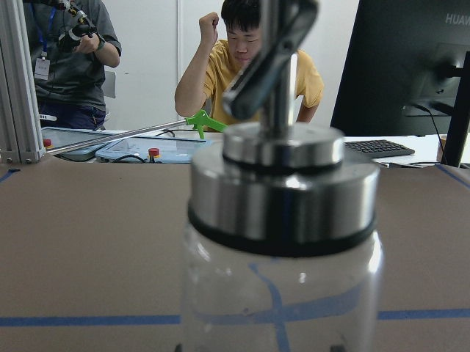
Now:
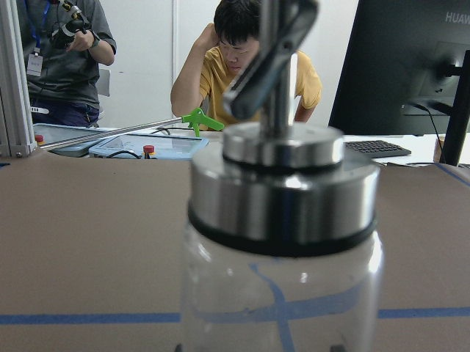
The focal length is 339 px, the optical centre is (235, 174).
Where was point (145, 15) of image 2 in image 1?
[149, 17]
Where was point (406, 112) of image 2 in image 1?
[407, 113]
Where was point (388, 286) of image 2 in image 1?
[383, 288]
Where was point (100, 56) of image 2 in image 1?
[105, 59]
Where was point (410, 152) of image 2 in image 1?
[413, 151]
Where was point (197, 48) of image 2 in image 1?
[200, 50]
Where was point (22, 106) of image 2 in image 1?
[30, 112]
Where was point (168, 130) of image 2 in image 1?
[173, 132]
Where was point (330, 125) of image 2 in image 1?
[331, 126]
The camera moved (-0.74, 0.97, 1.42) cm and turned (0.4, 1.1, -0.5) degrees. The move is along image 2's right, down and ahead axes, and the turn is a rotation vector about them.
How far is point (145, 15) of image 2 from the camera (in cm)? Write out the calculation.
In image 1: (149, 17)
Lens distortion: small
Without the rotation = (149, 17) rotated by (-0.4, -1.1, 0.5) degrees = (144, 18)
Disparity in y = 18 - 15 = 3 px, too small to triangulate
Estimated depth ~ 225.6 cm
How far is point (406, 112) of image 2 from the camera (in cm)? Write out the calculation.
In image 1: (407, 113)
Lens distortion: small
Without the rotation = (407, 113) rotated by (-0.4, -1.1, 0.5) degrees = (399, 117)
Disparity in x = 399 - 406 = -7 px, too small to triangulate
Estimated depth ~ 79.1 cm
